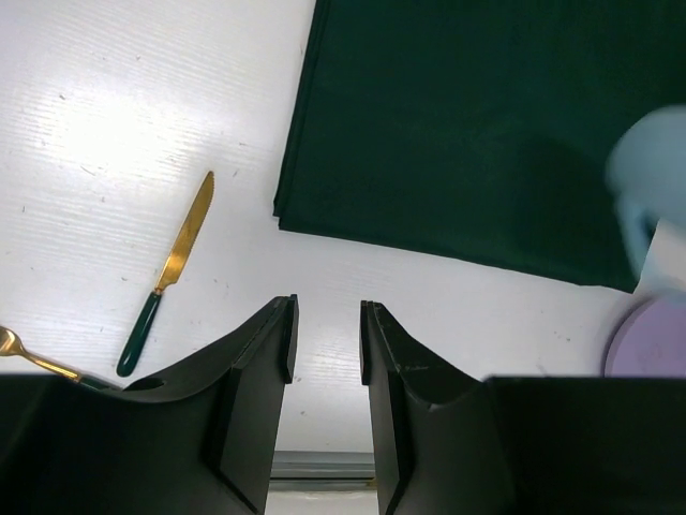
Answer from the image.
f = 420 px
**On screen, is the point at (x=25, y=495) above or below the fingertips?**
In the photo, the point at (x=25, y=495) is below the fingertips.

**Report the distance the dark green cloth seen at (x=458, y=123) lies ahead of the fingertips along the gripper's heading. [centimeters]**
The dark green cloth seen at (x=458, y=123): 28.8 cm.

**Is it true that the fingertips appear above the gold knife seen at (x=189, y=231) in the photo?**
No.

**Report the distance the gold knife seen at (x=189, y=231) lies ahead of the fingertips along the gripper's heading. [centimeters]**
The gold knife seen at (x=189, y=231): 17.0 cm.

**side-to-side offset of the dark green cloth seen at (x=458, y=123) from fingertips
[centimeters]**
Best guess: 11.8 cm right.

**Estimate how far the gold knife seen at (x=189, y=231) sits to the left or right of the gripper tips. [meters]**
Approximately 0.130 m left.

